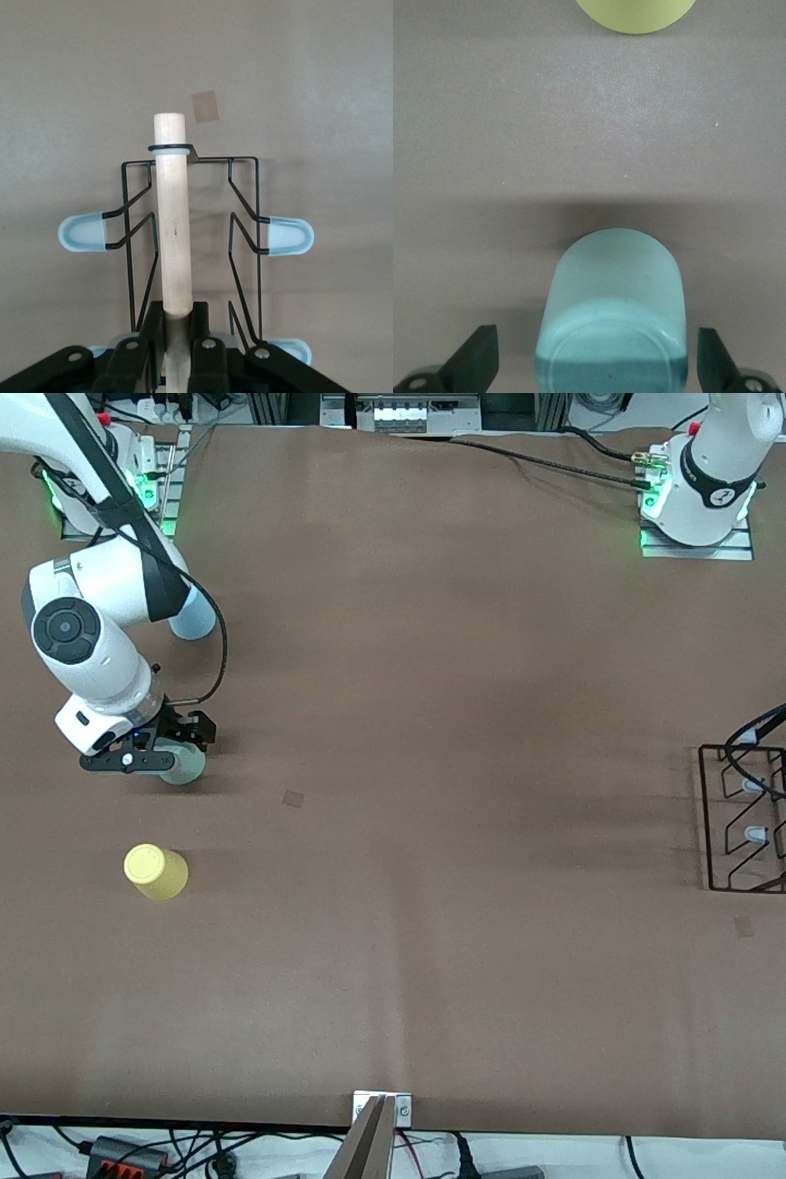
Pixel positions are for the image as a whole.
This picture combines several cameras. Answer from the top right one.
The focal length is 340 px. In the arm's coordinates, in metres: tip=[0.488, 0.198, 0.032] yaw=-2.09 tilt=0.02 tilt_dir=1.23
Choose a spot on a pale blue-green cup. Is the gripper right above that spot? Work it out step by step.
Pale blue-green cup: pixel (613, 308)
Spot straight below the gripper: (601, 335)
Error right in the image ≈ 0.009 m
Error up in the image ≈ 0.031 m
Image right, in the arm's axes = (cos(yaw), sin(yaw)) = (cos(-2.09), sin(-2.09)) = (-0.496, -0.868)
Image up, in the arm's axes = (-sin(yaw), cos(yaw)) = (0.868, -0.496)
Move = error right × image right + error up × image up = 0.009 × (-0.496, -0.868) + 0.031 × (0.868, -0.496) = (0.022, -0.023) m
New position = tip + move = (0.488, 0.198) + (0.022, -0.023) = (0.510, 0.175) m
Distance to move = √(0.022² + (-0.023)²) = 0.032 m
Lined up (within 0.02 m)? 0.032 ≥ 0.02, so no
